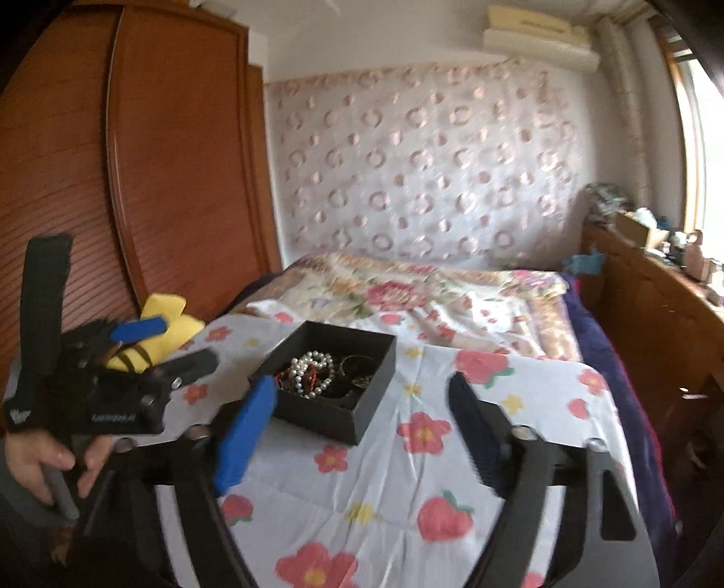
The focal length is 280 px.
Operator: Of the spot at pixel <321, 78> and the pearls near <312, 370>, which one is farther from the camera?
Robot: spot at pixel <321, 78>
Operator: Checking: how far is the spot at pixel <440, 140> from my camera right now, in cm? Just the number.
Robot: 161.5
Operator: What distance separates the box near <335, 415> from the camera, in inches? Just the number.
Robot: 9.3
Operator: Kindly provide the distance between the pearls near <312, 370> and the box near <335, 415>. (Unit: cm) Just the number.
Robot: 8.8
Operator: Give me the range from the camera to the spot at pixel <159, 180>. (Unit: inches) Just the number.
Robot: 27.3
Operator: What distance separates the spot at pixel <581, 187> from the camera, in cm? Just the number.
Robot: 139.2
